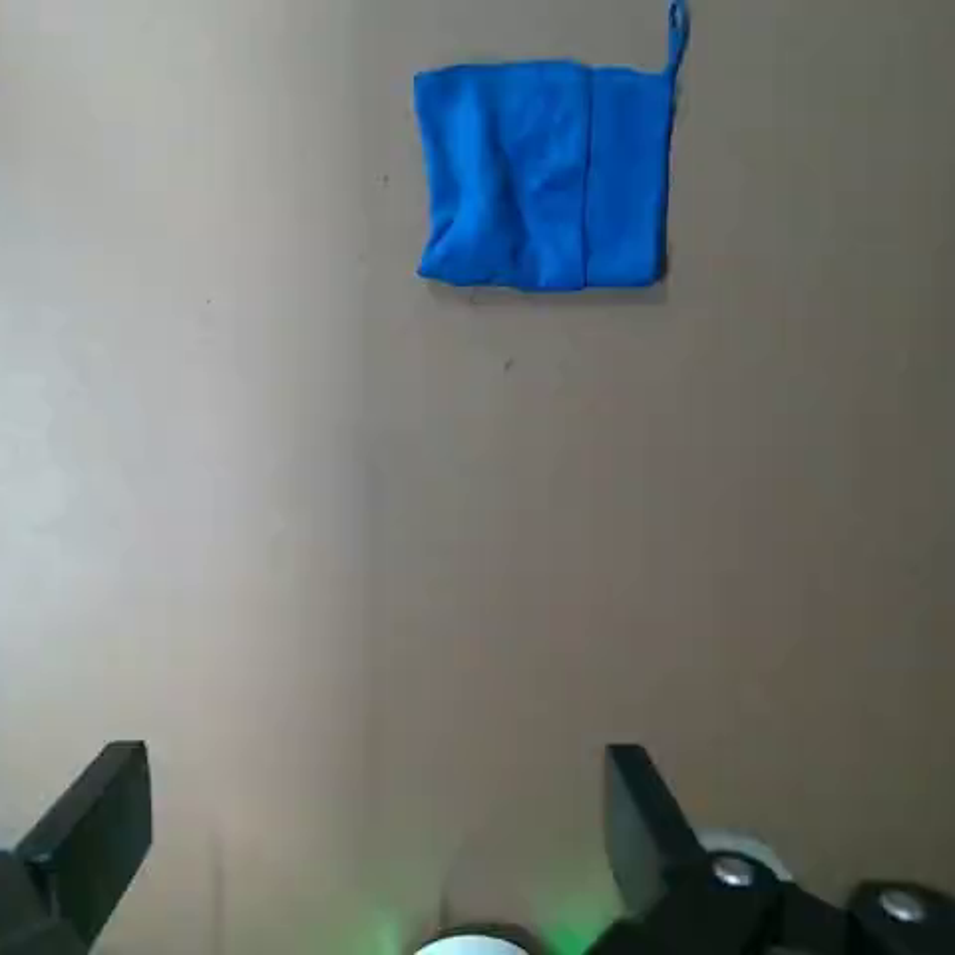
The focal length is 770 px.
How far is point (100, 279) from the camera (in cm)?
56.1
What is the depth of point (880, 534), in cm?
59.4
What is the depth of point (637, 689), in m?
0.631
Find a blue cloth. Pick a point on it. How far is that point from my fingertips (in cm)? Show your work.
Where the fingertips would meet: pixel (382, 750), depth ≈ 15.6 cm
Blue cloth: pixel (548, 154), depth ≈ 52.6 cm
Forward = object depth - fingertip depth = 52.6 - 15.6 = 37.0 cm
Right of the fingertips ≈ 9.3 cm
Down from the fingertips ≈ -27.9 cm
Distance = sqrt(forward^2 + right^2 + down^2) = sqrt(37.0^2 + 9.3^2 + (-27.9)^2) = 47.3 cm
